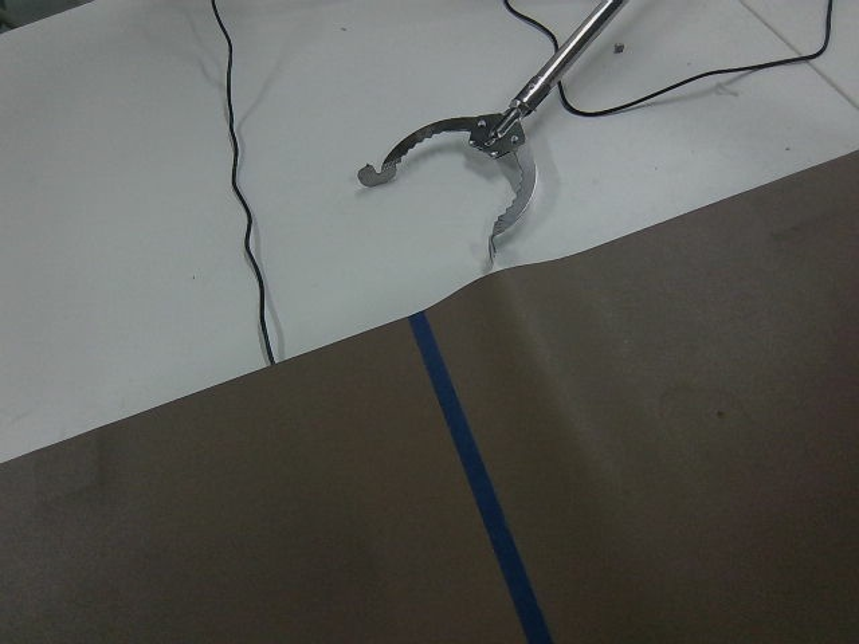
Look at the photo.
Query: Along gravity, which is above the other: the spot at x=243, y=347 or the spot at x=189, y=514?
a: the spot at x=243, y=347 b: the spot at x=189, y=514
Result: b
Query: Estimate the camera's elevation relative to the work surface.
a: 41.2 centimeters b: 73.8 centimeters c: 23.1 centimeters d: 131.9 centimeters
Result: a
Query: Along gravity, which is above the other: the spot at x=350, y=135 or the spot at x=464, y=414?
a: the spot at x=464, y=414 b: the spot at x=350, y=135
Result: a
